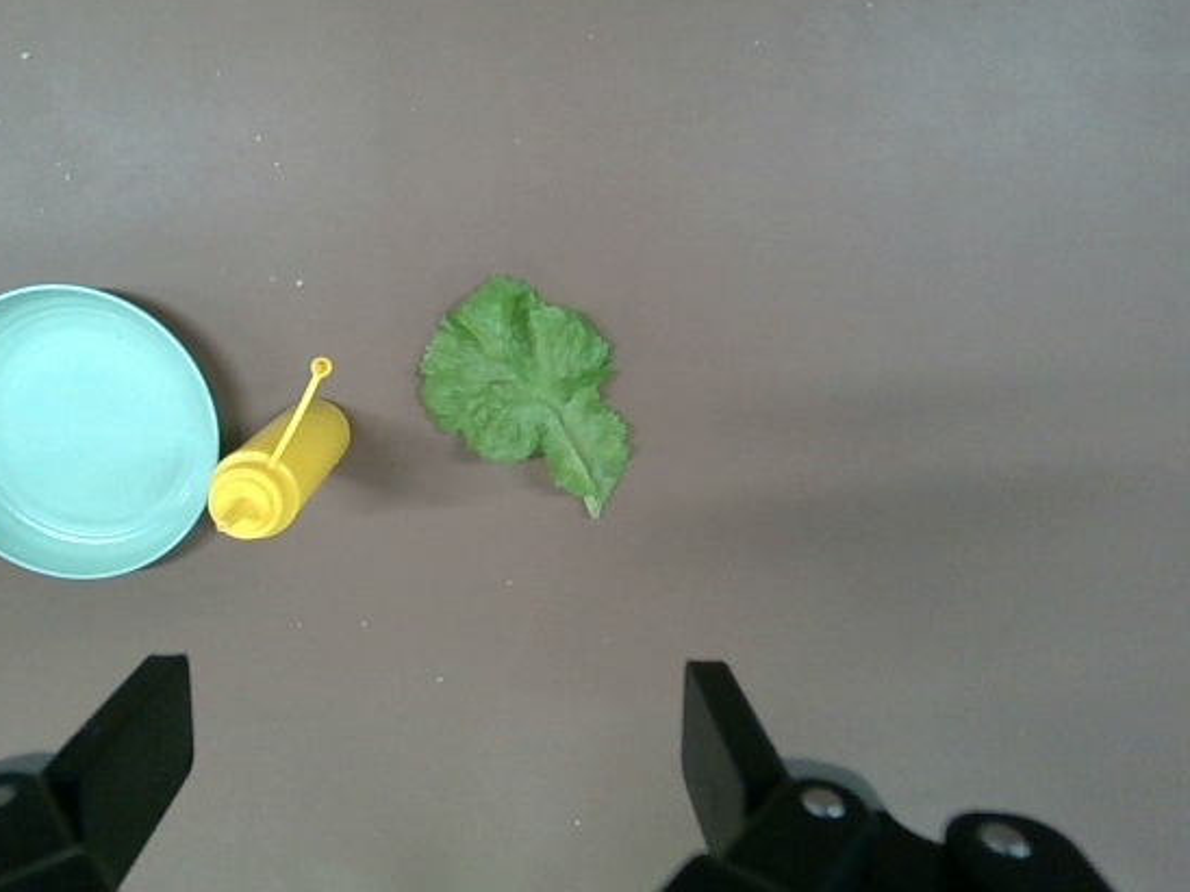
Which direction, left or right, in the image should the yellow squeeze bottle at [266, 480] be carried to place it onto the lettuce leaf?
right
Which would survive longer if the image were gradually cropped from the right: the lettuce leaf or the yellow squeeze bottle at [266, 480]?
the yellow squeeze bottle
